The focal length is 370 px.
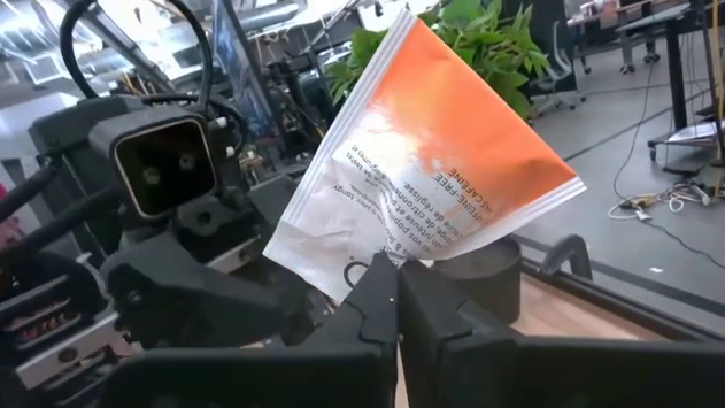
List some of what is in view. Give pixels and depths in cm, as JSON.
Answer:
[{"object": "orange-and-white tea sachet", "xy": [442, 170], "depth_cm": 9.9}]

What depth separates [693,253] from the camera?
1739 millimetres

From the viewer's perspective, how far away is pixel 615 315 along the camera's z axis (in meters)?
0.466

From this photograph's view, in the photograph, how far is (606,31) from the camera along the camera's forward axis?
488.7 cm

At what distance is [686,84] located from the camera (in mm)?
3087

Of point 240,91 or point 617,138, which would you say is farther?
point 617,138

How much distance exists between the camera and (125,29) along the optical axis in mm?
3620

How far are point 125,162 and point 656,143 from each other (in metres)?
3.442

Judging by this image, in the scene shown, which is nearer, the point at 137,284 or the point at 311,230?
the point at 311,230

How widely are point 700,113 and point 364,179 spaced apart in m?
3.778

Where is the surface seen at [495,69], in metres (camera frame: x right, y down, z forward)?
(0.138, -0.139, 0.385)

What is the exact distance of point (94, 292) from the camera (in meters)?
0.161

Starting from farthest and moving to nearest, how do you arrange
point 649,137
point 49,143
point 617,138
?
point 617,138
point 649,137
point 49,143

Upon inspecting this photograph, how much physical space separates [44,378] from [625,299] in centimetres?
54.9

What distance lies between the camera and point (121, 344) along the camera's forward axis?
15.9 cm

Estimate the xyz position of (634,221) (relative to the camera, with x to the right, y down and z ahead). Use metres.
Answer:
(1.564, 0.099, 2.132)

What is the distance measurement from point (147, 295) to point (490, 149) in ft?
0.460

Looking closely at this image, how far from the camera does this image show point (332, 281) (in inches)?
4.69
